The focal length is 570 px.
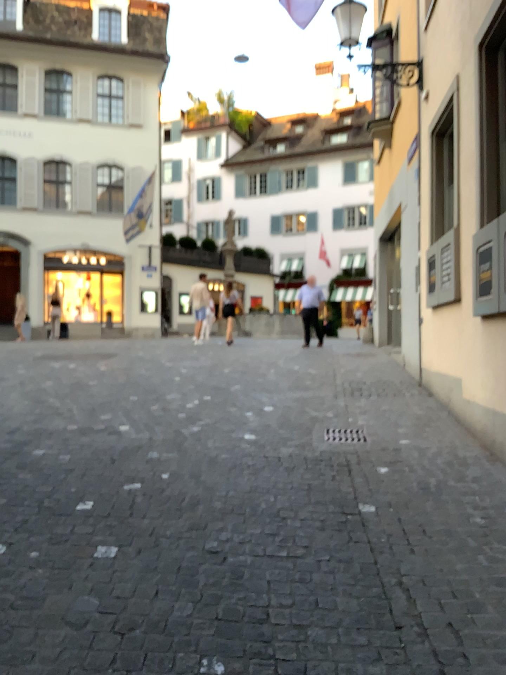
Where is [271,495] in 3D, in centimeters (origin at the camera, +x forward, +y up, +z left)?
(356, -104, -12)

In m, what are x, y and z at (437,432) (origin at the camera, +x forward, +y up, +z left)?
(4.98, -0.90, -1.63)

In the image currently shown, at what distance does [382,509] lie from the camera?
3.42 metres

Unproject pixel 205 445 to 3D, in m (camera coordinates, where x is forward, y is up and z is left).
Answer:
(4.48, -0.91, 0.37)

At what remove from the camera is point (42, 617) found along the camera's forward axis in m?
2.24

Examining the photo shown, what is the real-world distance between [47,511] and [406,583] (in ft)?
6.40

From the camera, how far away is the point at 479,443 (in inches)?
184

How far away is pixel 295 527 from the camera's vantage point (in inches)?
123

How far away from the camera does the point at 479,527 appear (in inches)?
124

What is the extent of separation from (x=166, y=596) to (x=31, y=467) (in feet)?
6.17

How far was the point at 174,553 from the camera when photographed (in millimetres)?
2764

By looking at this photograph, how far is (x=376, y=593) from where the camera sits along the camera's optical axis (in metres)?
2.50

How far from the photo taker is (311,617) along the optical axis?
2314mm

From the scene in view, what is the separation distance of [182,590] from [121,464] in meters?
1.66

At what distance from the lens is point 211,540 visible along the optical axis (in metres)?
2.92
